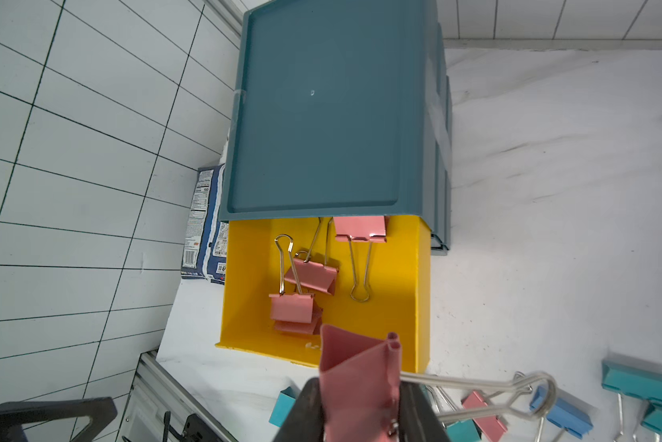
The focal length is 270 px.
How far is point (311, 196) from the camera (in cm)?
21.1
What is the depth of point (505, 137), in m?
0.369
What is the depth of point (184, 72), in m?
0.537
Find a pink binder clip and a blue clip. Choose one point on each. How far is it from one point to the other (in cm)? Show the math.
Pink binder clip: pixel (359, 367), depth ≈ 7.9 cm
Blue clip: pixel (566, 415), depth ≈ 29.2 cm
Gap across the image ≈ 26.8 cm
Depth gap = 29.2 − 7.9 = 21.3 cm
Total distance = √(gap across the image² + depth gap²) = √(26.8² + 21.3²) = 34.2 cm
